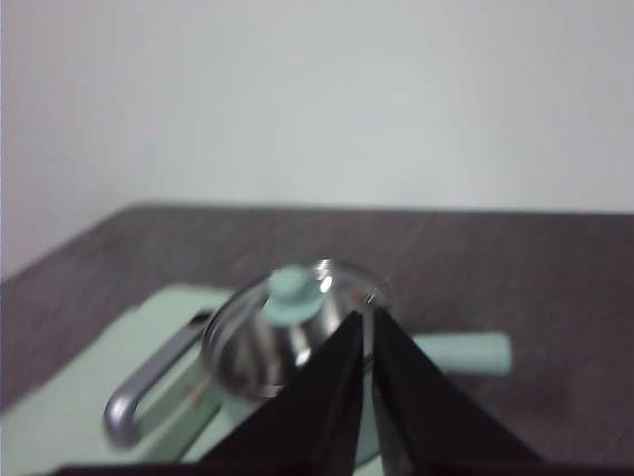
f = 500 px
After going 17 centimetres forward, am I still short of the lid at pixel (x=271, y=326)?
Yep
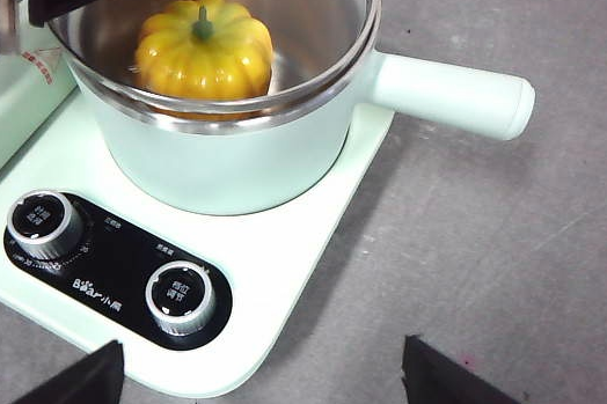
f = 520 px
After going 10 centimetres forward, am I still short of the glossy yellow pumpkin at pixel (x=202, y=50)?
Yep
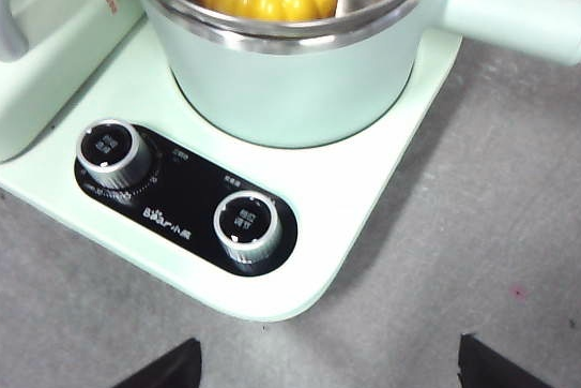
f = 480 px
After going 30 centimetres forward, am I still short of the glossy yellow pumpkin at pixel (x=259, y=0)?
Nope
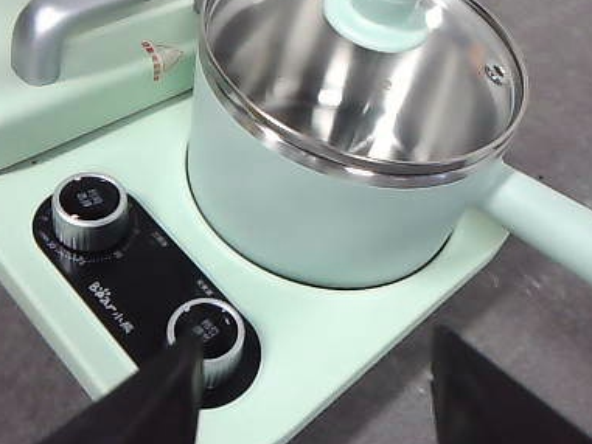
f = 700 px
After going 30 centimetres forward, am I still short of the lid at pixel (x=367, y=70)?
Nope
